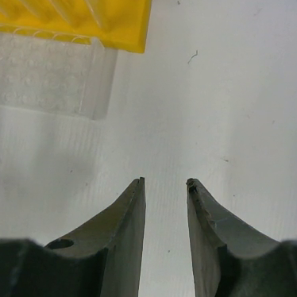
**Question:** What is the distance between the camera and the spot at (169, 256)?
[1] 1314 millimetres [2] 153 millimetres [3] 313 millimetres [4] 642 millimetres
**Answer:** 3

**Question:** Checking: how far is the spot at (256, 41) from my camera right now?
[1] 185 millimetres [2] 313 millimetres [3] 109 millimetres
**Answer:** 2

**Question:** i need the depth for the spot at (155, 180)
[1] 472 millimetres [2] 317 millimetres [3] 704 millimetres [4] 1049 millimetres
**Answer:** 2

